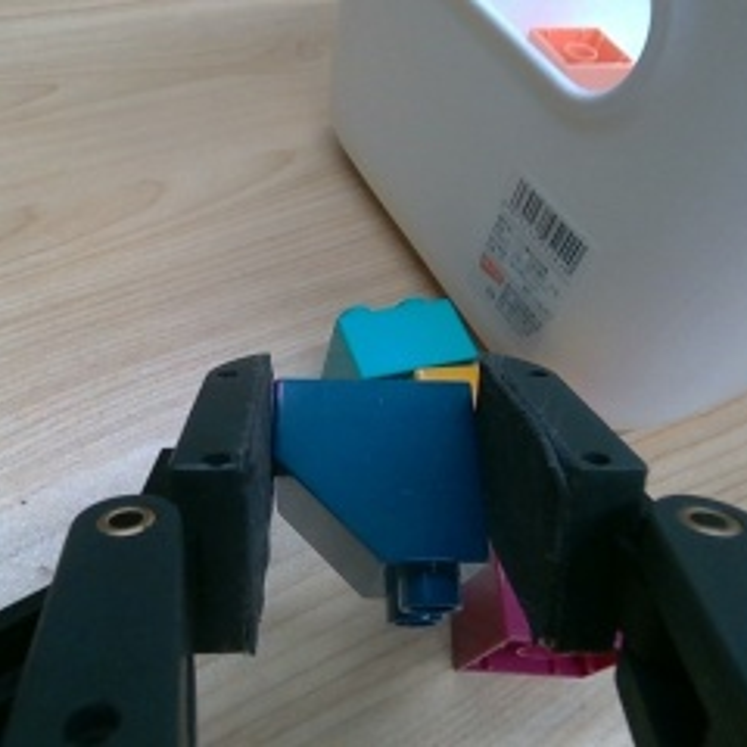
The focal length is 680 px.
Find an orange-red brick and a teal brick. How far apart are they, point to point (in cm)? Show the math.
Orange-red brick: at (580, 45), depth: about 26.6 cm
Teal brick: at (399, 334), depth: about 16.7 cm
Gap in the image plane: about 14.8 cm
Depth gap = 26.6 - 16.7 = 9.9 cm
Straight-line distance = sqrt(gap in the image plane^2 + depth gap^2) = sqrt(14.8^2 + 9.9^2) = 17.8 cm
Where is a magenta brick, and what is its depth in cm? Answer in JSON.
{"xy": [512, 639], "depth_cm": 12.6}
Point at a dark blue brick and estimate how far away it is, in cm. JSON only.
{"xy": [381, 468], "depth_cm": 10.4}
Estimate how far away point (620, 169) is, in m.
0.131
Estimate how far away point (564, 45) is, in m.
0.264
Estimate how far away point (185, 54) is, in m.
0.272
